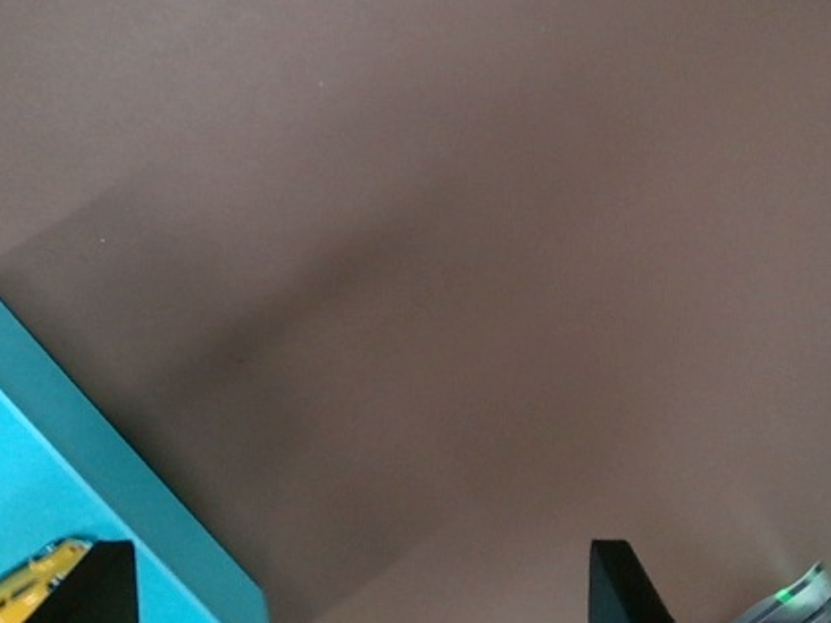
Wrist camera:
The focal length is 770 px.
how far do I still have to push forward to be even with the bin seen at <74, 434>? 260 mm
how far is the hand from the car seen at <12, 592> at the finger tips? 425 mm
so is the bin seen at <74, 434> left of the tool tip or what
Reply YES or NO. YES
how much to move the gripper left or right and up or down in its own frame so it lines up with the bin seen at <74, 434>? left 181 mm and down 56 mm
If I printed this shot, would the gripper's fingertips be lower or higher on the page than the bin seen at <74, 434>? lower
